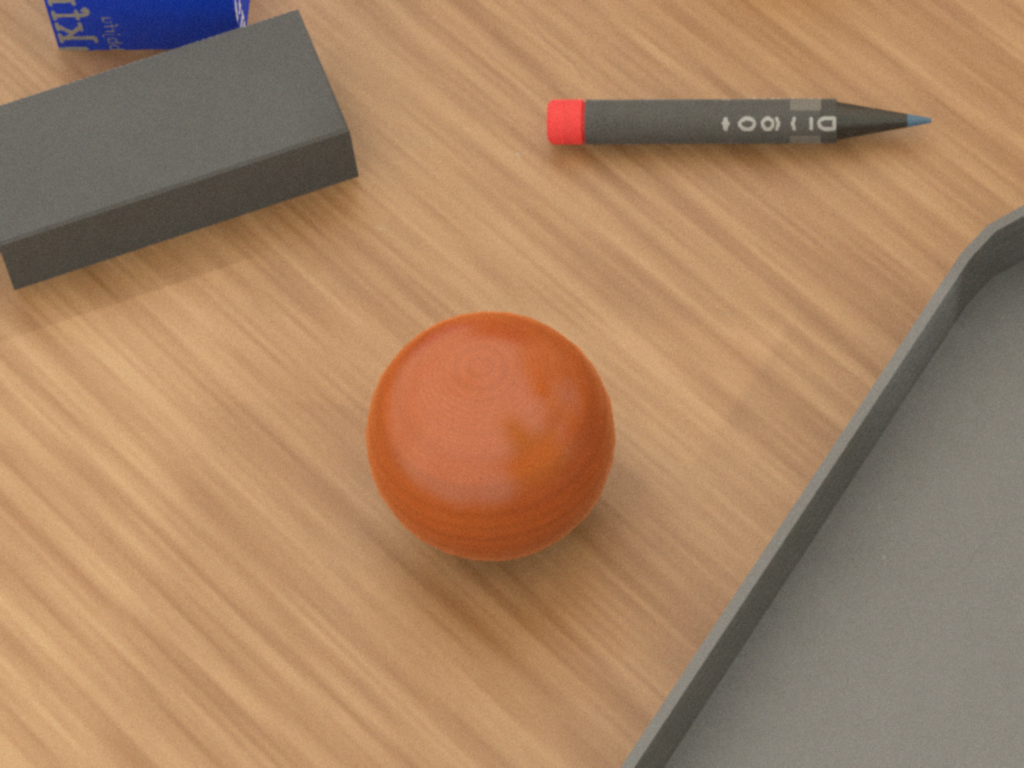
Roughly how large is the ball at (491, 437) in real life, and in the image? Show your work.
Physical size: about 5.6 cm
Opposite edges: (416, 336), (565, 535)
Apparent size = sqrt((565 - 416)^2 + (535 - 336)^2) = 249 px
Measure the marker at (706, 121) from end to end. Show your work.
Physical size: about 9.5 cm
Opposite edges: (547, 122), (930, 120)
Apparent size = sqrt((930 - 547)^2 + (122 - 120)^2) = 383 px
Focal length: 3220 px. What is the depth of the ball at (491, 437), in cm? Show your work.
Depth = focal length * physical size / apparent size = 3220 * 5.6 / 249 = 72.4 cm
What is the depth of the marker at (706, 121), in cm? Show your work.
Depth = focal length * physical size / apparent size = 3220 * 9.5 / 383 = 79.9 cm
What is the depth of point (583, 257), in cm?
79.4
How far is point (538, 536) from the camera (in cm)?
71.9
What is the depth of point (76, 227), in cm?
79.0
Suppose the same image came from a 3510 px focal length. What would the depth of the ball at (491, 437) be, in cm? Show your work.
Depth = focal length * physical size / apparent size = 3510 * 5.6 / 249 = 78.9 cm
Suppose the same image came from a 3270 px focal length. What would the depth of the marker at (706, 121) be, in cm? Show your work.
Depth = focal length * physical size / apparent size = 3270 * 9.5 / 383 = 81.1 cm
